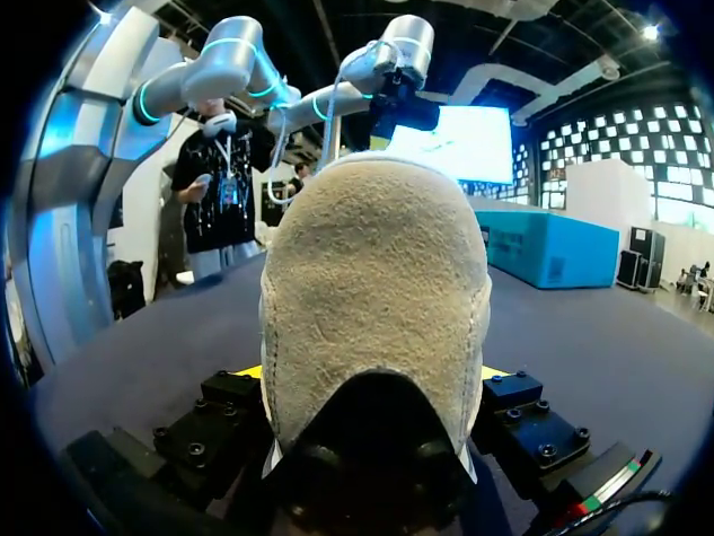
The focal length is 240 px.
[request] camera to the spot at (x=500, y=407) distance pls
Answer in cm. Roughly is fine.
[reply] 6 cm, roughly.
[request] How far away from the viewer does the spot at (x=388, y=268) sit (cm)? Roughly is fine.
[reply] It's about 6 cm away.
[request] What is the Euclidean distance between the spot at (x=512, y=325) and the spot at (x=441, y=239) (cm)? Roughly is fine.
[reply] About 23 cm.
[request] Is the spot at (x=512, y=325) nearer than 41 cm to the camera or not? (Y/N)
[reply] Y
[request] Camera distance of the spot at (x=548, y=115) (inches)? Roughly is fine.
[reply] That's 137 in.
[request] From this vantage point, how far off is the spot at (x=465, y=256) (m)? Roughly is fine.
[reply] 0.06 m.
